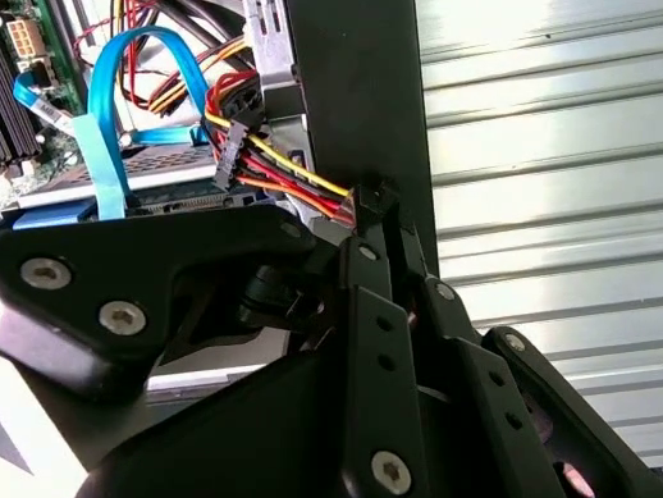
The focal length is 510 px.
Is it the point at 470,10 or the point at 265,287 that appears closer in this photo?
the point at 265,287

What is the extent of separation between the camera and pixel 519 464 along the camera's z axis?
0.075 m

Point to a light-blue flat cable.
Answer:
[103,95]

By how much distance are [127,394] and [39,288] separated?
19 millimetres

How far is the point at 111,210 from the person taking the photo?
0.484ft

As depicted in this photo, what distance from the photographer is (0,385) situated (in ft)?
0.235

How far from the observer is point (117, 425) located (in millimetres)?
71

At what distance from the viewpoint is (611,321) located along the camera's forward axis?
38.6 cm

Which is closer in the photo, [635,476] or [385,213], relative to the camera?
[635,476]

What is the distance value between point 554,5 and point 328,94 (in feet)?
0.711

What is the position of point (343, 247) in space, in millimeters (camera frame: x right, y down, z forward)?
(3, 0, 123)

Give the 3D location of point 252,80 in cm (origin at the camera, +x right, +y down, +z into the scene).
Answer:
(-2.5, -5.5, 16.5)

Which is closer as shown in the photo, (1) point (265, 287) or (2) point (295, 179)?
(1) point (265, 287)

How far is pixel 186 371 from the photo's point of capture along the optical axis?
205 millimetres

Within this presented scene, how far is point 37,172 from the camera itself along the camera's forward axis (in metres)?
0.326

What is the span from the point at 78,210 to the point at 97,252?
5.02 inches

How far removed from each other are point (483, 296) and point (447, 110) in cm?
14.2

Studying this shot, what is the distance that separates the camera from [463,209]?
1.144 ft
